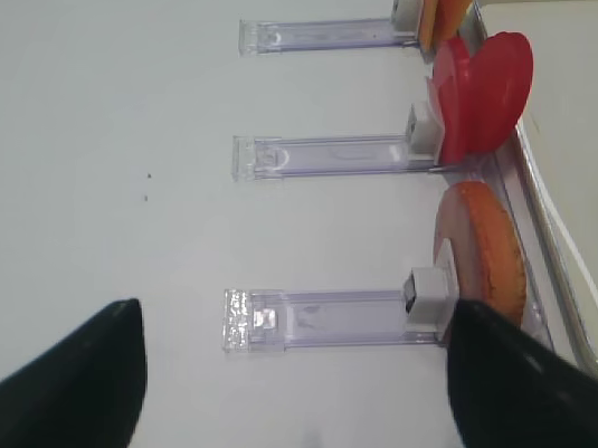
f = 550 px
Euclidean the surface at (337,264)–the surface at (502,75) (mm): 156
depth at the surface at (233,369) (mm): 319
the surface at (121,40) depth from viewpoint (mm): 483
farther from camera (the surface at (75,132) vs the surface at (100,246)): surface at (75,132)
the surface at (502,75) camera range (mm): 336
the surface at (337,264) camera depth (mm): 353
